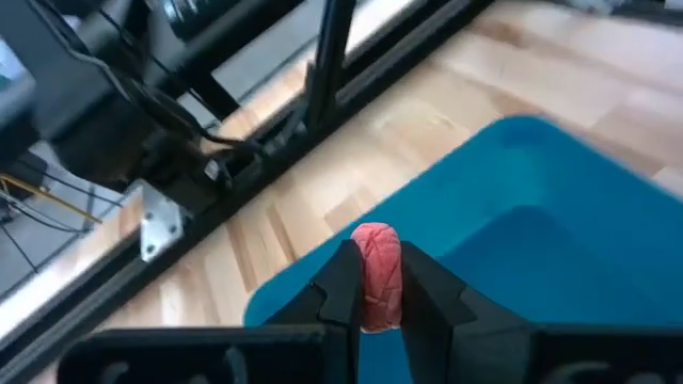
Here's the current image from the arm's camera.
How far does the camera sit from the tupperware seen at (x=555, y=245)? A rough figure will do. Don't use digits.
twenty centimetres
Depth check: is pixel (x=91, y=325) in front of pixel (x=40, y=113) from the camera's point of view? Yes or no?
no
What's the distance from my viewpoint to pixel (x=68, y=159)? A rough figure will do. Don't use digits.
twenty-five centimetres
From this vantage point, how far off is pixel (x=628, y=256)? A rough figure will do. Don't use digits.
seventeen centimetres
Distance of pixel (x=525, y=219) from the lens? A rough figure will do. Don't use digits.
twenty-one centimetres
Guess how far pixel (x=242, y=291) is from the lens. A rough figure will do. Don't use digits.
twenty-nine centimetres
Report the depth value at pixel (x=584, y=194). A rough figure will do. Don't use digits.
seventeen centimetres
